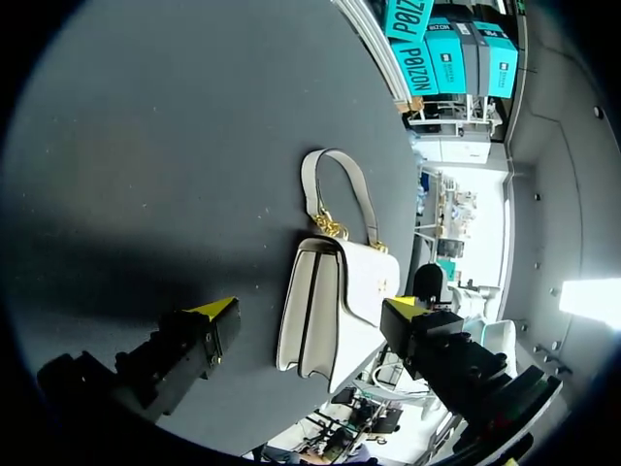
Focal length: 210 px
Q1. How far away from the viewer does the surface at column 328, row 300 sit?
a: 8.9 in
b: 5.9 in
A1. b

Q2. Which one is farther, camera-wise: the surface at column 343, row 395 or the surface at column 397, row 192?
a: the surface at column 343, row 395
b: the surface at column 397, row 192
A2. a

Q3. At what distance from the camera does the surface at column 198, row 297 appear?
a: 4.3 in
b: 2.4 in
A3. a

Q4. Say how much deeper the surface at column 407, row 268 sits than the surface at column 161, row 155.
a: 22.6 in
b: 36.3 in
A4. a

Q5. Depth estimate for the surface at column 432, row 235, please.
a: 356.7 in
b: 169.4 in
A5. b

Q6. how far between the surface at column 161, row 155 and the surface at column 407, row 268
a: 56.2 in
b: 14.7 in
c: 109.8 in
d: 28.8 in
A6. d

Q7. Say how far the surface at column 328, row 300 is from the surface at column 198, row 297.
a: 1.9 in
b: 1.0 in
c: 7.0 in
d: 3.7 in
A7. d

